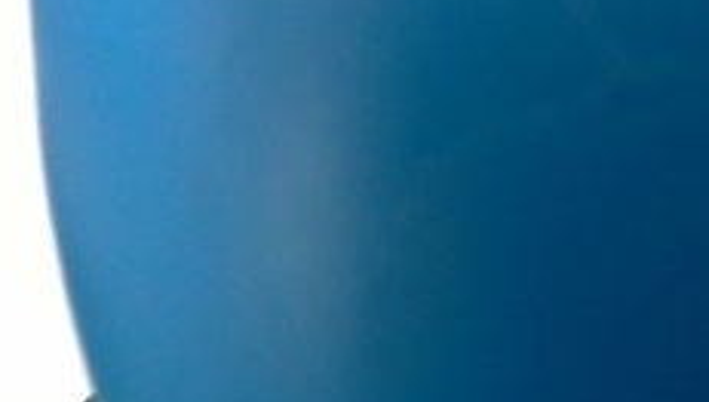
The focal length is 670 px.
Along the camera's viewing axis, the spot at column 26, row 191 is 288 millimeters out.
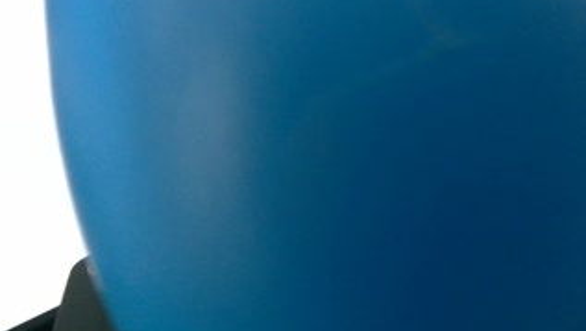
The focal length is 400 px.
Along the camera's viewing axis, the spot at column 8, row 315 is 161 millimeters out.
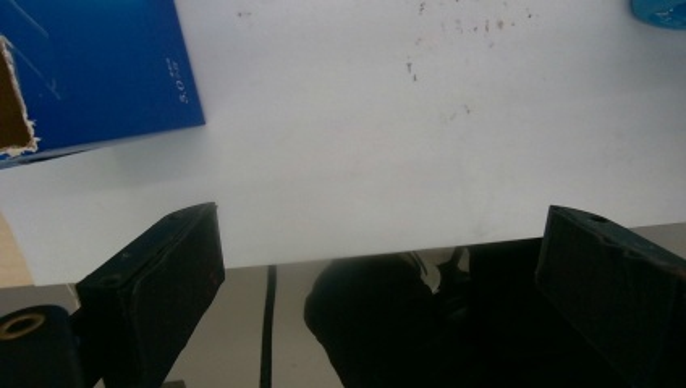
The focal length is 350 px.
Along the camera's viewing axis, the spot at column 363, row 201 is 321 millimeters out.
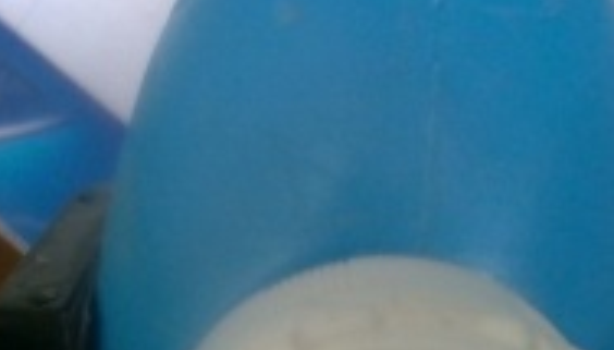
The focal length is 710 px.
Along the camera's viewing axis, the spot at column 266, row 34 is 74 millimeters out.
